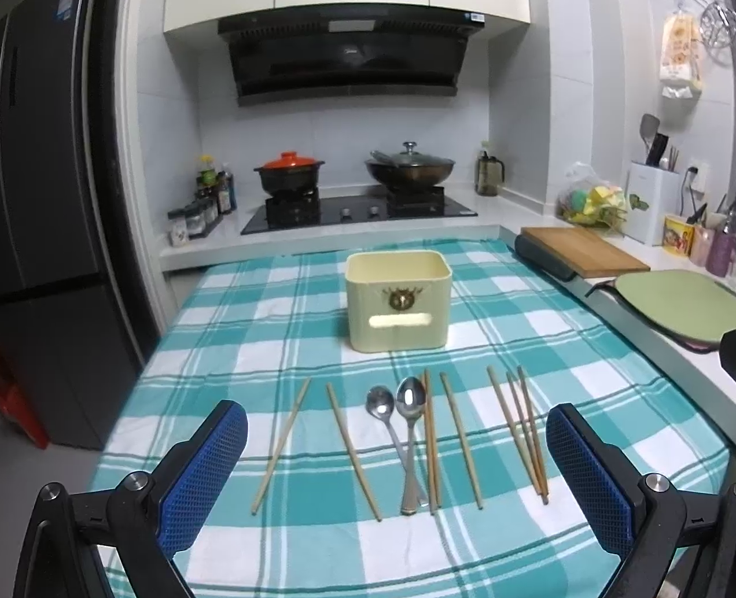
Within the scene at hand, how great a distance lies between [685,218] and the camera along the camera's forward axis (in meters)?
0.749

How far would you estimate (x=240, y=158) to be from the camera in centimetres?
134.6

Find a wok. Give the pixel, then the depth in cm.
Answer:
(409, 167), 106.7 cm

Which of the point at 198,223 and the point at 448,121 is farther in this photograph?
the point at 448,121

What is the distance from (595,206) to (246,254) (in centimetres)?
102.7

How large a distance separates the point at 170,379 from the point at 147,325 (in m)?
0.541

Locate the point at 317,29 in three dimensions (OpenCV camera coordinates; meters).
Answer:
(-0.192, -0.918, 0.959)

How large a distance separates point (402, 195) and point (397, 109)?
0.453 meters

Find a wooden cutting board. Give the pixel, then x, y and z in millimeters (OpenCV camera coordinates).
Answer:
[583, 251], at (500, -114, 720)

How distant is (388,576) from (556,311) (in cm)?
58.0

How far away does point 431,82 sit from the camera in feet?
3.986

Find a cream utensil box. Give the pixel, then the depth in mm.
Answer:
[398, 300], 520 mm

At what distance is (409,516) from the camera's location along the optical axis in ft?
0.993

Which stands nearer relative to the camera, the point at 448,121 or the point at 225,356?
the point at 225,356

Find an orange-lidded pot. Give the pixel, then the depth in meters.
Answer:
[289,173], 1.090 meters

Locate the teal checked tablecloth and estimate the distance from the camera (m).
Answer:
(294, 338), 0.610 m

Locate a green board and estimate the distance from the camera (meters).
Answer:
[687, 309], 0.470 meters

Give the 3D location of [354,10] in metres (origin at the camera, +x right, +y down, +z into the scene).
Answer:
(-0.061, -0.903, 0.847)

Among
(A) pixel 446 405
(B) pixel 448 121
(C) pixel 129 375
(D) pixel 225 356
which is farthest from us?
(B) pixel 448 121

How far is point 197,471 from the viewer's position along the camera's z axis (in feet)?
0.252

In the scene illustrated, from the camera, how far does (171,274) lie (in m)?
0.946

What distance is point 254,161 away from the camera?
136.0 centimetres

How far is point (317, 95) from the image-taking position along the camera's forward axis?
127.5cm
